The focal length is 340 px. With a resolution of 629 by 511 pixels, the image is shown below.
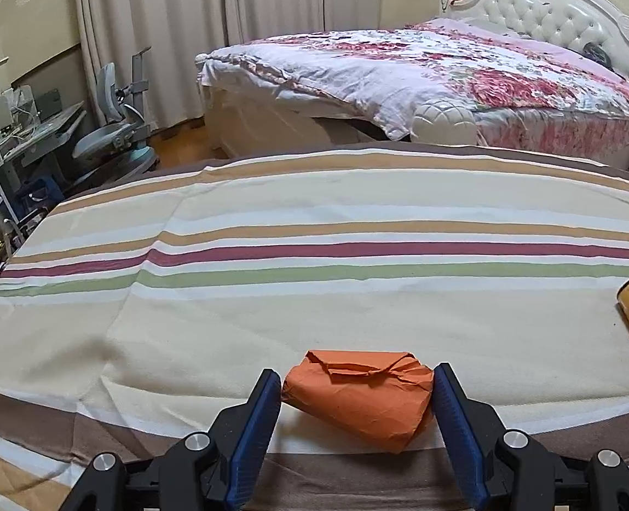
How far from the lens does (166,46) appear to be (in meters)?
1.93

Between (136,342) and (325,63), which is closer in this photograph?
(136,342)

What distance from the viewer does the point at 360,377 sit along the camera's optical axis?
4.25 inches

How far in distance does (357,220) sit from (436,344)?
0.333ft

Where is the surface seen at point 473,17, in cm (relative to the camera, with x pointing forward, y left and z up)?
(183.6, -108.8, 183.3)

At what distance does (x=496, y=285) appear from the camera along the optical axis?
16.4 cm

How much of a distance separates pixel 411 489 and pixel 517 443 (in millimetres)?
54

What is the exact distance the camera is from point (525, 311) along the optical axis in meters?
0.15

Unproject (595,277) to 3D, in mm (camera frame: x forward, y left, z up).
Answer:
(158, -177, -9)

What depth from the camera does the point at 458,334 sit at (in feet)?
0.47

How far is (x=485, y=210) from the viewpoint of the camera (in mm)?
216

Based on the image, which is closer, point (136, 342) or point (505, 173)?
point (136, 342)

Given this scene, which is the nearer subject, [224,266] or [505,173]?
[224,266]

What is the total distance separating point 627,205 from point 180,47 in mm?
2665

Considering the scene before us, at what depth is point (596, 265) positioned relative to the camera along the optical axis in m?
0.17

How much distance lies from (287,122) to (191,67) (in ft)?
6.32

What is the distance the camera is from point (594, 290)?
0.15 m

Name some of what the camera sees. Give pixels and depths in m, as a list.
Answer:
- striped bedsheet (351,209): 0.227 m
- crumpled orange paper wad (362,409): 0.101 m
